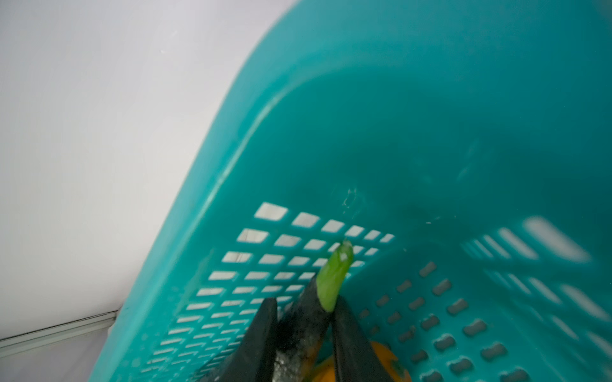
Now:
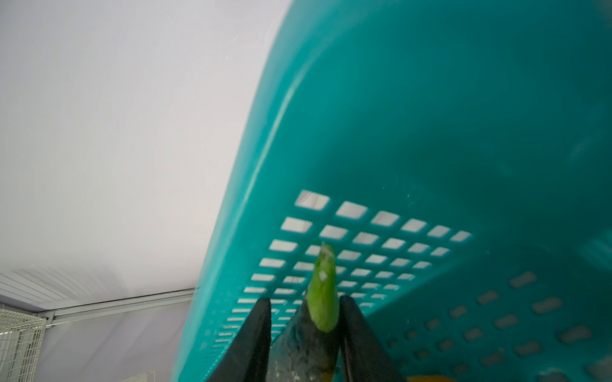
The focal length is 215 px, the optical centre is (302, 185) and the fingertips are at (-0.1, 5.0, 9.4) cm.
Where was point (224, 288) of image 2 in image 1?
[161, 309]
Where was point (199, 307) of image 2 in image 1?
[129, 329]
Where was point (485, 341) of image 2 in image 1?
[402, 322]
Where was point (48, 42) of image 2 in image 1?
out of view
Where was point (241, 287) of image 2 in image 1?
[183, 304]
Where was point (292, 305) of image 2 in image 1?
[238, 316]
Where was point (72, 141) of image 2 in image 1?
out of view
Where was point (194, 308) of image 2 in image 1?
[119, 331]
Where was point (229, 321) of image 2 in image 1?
[163, 345]
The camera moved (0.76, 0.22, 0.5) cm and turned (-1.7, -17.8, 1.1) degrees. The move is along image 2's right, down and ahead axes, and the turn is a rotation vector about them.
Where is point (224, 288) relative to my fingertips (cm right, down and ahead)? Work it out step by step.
In image 1: (161, 309)
Lens distortion: small
With the camera's turn undone = (161, 309) rotated by (1.7, 17.8, -1.1) degrees = (246, 287)
Shift in x = 246 - 224 = 22 px
Pixels from centre = 246 - 302 = -56 px
Depth = (focal length × move right - pixels from centre × move ahead) / shift = (215 × 0.76 - (-56) × 0.5) / 22 = (163.4 - (-28)) / 22 = 191.4 / 22 = 8.7 cm
Right of the camera ≈ -3.1 cm
Down from the camera ≈ 3.9 cm
From the fingertips = (right, down, depth) - fingertips = (-3.1, 3.9, 8.7) - (-0.1, 5.0, 9.4) = (-3.0, -1.1, -0.7) cm
Between the fingers? maybe
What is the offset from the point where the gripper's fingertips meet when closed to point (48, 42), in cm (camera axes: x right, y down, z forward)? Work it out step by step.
In image 1: out of view, so can't triangulate
Depth by eye ≈ 9.8 cm
Right of the camera ≈ -11.6 cm
Down from the camera ≈ -6.1 cm
From the fingertips = (right, down, depth) - fingertips = (-11.6, -6.1, 9.8) - (-0.1, 5.0, 9.4) = (-11.5, -11.1, 0.4) cm
Between the fingers? no
